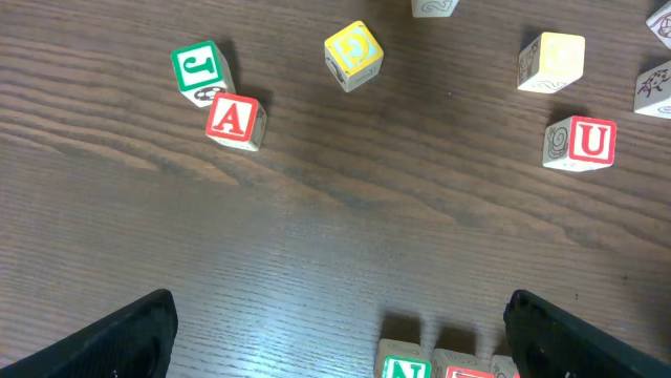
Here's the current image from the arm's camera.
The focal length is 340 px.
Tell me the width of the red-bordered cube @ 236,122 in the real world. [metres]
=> 0.036 m
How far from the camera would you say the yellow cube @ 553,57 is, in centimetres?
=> 22.7 cm
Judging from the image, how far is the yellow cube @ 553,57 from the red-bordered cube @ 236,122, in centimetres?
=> 21.6 cm
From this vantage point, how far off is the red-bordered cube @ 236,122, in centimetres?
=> 22.2 cm
